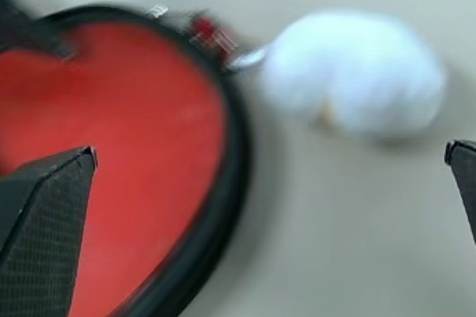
Looking through the camera, the soft white puff is about 184mm away.
Tip to tip, the soft white puff measures about 65mm.
The soft white puff has a width of 45mm.
